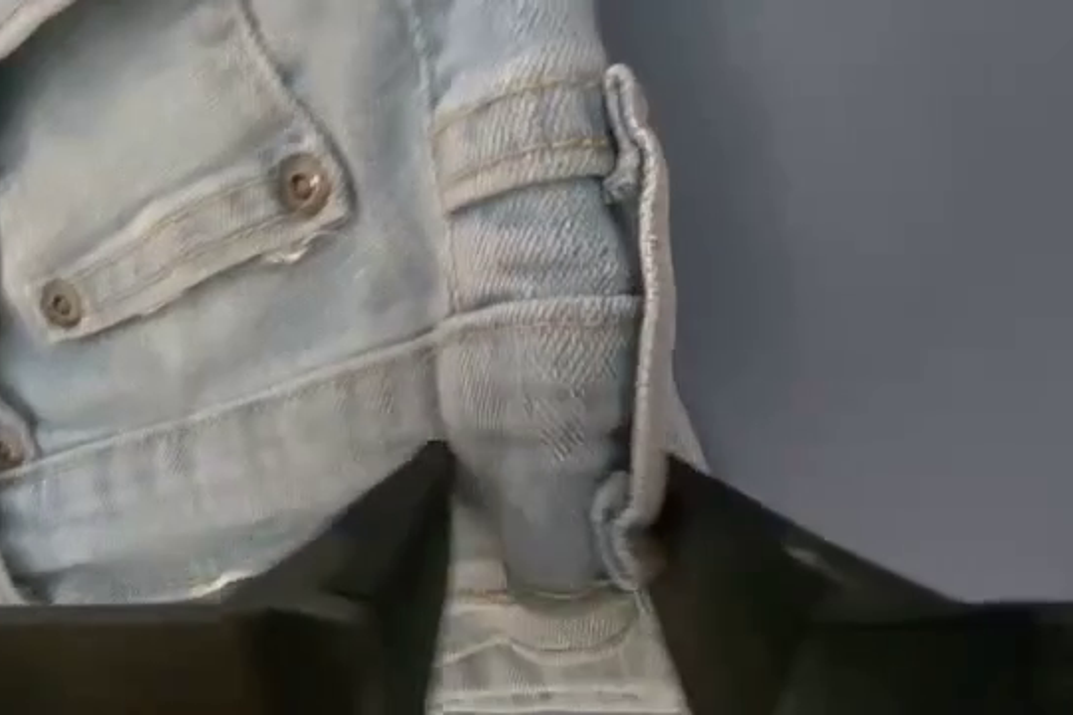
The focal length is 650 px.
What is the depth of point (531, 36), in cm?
9.3
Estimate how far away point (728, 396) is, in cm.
12.7
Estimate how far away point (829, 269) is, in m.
0.12
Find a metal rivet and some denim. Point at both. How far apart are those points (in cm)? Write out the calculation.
Metal rivet: pixel (305, 179), depth: about 11.6 cm
Denim: pixel (297, 340), depth: about 12.5 cm
Difference across the image: about 2.9 cm
Depth difference = 12.5 - 11.6 = 0.9 cm
Distance = sqrt(difference across the image^2 + depth difference^2) = sqrt(2.9^2 + 0.9^2) = 3.0 cm
